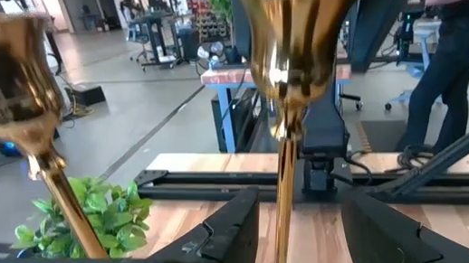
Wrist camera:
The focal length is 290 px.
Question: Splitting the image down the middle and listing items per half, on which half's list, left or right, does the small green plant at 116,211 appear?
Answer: Left.

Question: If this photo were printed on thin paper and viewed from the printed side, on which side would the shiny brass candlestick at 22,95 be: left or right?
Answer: Left.

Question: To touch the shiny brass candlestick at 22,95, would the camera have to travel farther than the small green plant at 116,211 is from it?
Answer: No.

